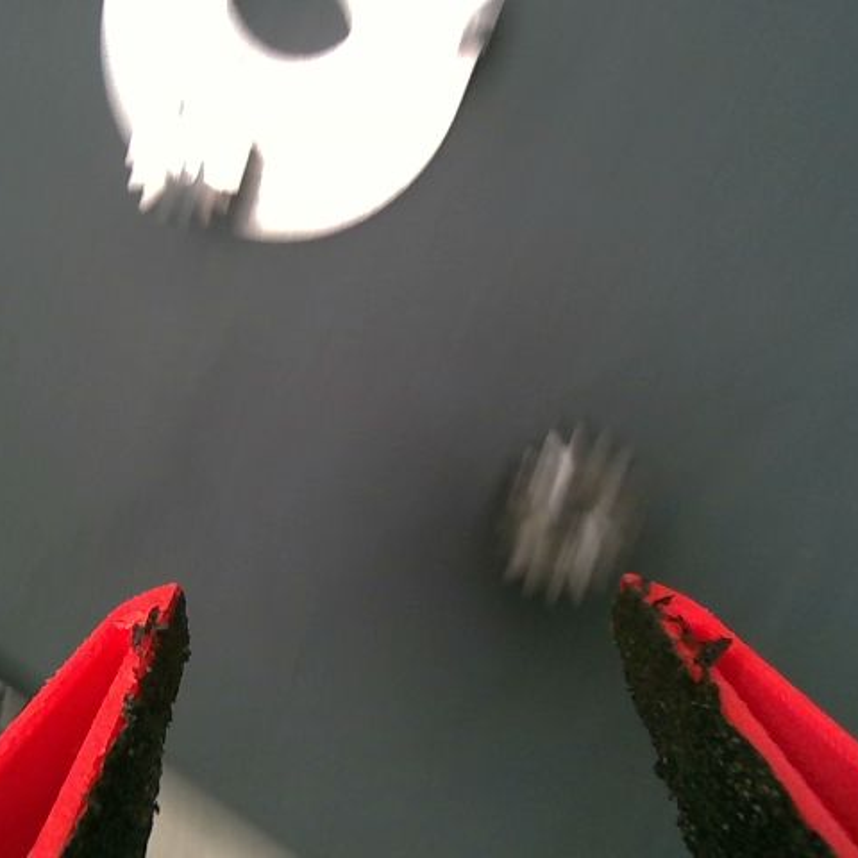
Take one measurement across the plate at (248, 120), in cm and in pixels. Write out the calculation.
Physical span: about 11.9 cm
Opposite edges: (115, 120), (453, 120)
Apparent span = 453 - 115 = 338 px
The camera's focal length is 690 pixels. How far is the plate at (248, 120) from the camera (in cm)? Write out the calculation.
Distance = focal length * physical span / apparent span = 690 * 11.9 / 338 = 24.3 cm
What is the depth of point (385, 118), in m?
0.240
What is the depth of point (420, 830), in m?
0.280
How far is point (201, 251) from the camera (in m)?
0.246
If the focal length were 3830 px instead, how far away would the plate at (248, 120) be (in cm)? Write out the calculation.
Distance = focal length * physical span / apparent span = 3830 * 11.9 / 338 = 134.8 cm
